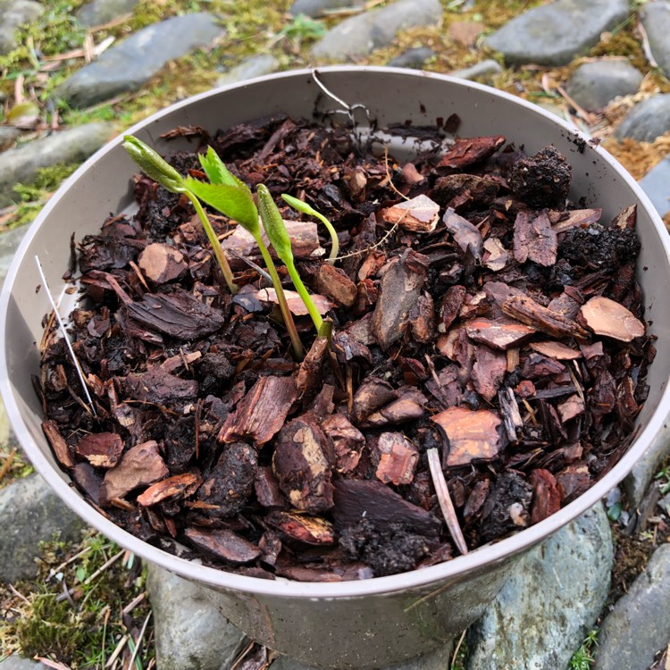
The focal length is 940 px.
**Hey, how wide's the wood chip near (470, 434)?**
2.1 cm

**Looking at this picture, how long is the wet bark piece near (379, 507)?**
3.6 cm

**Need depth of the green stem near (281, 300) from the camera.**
32.7 cm

